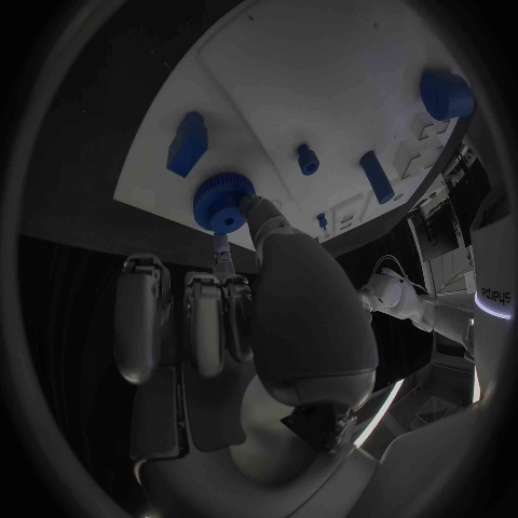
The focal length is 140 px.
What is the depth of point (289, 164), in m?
0.100
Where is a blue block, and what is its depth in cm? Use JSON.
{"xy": [185, 144], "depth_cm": 5.6}
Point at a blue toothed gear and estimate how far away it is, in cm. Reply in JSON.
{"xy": [223, 201], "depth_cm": 11.9}
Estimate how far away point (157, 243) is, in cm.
17.7
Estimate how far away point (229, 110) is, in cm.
6.9
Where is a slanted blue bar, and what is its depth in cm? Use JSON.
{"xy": [377, 176], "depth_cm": 9.0}
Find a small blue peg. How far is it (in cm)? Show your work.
Pixel: (308, 161)
Opposite edges: (300, 146), (313, 173)
Span in the image = √((313 − 300)² + (173 − 146)²) = 30 px
Actual span ≈ 1.8 cm
Depth = focal length × actual span / span in the image = 140 × 1.8 / 30 = 8.4 cm
